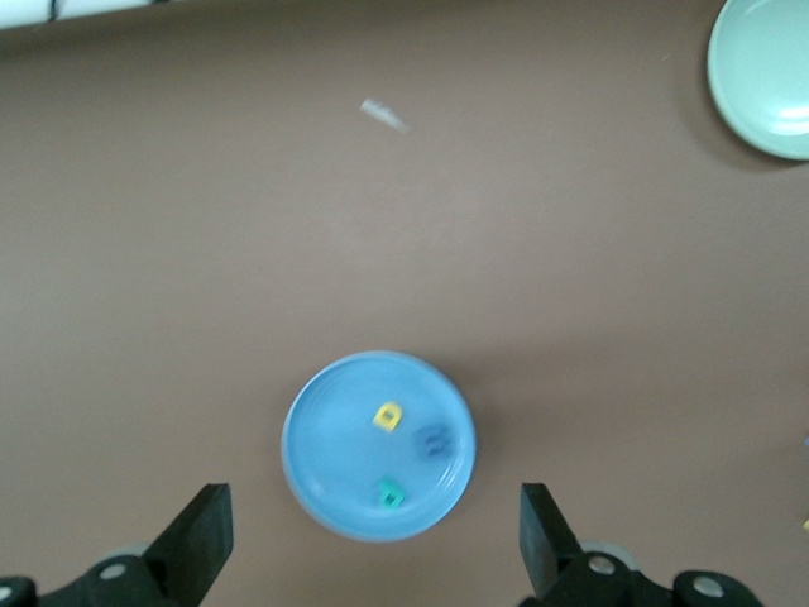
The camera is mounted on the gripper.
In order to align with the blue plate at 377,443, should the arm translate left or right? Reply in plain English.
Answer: From what I can see, left.
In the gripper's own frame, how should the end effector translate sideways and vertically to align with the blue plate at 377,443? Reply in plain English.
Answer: The gripper should go 24 mm to the left and 112 mm down.
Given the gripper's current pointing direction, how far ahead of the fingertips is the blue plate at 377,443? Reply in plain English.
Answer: Around 350 mm to go.
